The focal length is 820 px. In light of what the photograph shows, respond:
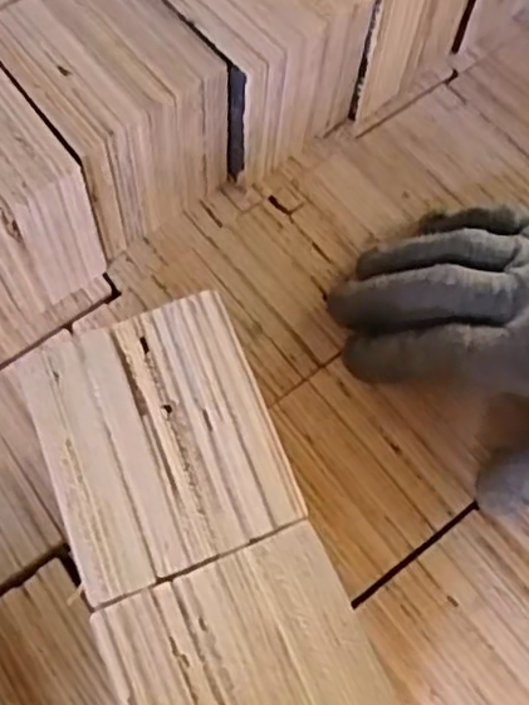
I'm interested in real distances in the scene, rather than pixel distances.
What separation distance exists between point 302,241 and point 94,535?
20.8 centimetres

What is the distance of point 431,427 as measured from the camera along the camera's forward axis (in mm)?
385

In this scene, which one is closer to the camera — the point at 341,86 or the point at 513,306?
the point at 513,306

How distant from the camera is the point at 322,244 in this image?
422 mm

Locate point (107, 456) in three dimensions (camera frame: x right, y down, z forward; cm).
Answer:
(-5.4, 3.5, 27.7)

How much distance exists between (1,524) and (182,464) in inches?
4.91

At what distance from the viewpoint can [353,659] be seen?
257mm

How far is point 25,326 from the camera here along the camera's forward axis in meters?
0.392

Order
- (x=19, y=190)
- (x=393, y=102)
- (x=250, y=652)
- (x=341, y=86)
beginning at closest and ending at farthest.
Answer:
(x=250, y=652) < (x=19, y=190) < (x=341, y=86) < (x=393, y=102)

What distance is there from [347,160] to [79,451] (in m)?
0.241

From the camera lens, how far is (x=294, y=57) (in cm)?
36.3

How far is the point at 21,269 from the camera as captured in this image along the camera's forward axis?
14.12 inches

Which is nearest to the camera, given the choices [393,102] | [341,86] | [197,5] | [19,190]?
[19,190]

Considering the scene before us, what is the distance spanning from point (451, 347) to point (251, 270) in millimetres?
108

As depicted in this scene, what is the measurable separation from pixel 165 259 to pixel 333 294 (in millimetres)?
88

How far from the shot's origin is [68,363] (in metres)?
0.290

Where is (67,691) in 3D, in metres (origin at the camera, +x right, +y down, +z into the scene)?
(-0.081, 0.137, 0.333)

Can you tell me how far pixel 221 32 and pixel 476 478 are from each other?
8.89 inches

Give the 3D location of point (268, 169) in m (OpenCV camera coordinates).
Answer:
(0.001, -0.099, 0.439)

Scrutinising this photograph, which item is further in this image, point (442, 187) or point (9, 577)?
point (442, 187)

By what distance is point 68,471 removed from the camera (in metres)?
0.275

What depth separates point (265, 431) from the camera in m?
0.285

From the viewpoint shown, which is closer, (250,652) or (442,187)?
(250,652)
